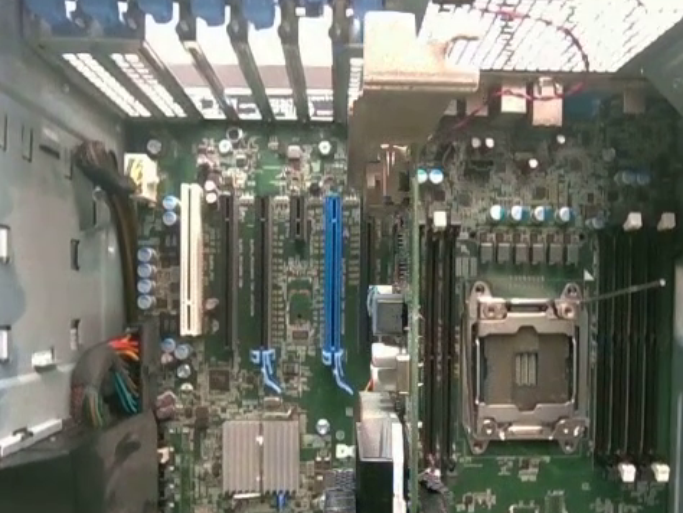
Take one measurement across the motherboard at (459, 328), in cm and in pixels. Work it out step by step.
Real size ≈ 30.4 cm
Edges: (160, 328), (669, 328)
Size in the image = 669 - 160 = 509 px
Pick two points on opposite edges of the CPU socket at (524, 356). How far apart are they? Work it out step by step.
Real size ≈ 8.4 cm
Edges: (524, 299), (524, 440)
Size in the image = 440 - 299 = 141 px
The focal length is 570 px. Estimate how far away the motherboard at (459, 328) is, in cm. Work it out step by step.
Depth = focal length · real size / size in the image = 570 · 30.4 / 509 = 34.0 cm
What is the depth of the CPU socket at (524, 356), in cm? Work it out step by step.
Depth = focal length · real size / size in the image = 570 · 8.4 / 141 = 34.0 cm
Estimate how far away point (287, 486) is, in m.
0.33
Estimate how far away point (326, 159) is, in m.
0.34
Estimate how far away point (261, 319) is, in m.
0.33
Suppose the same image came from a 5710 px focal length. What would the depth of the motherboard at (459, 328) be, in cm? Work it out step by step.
Depth = focal length · real size / size in the image = 5710 · 30.4 / 509 = 341.0 cm
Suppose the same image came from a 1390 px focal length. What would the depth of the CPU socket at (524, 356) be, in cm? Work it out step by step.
Depth = focal length · real size / size in the image = 1390 · 8.4 / 141 = 82.8 cm
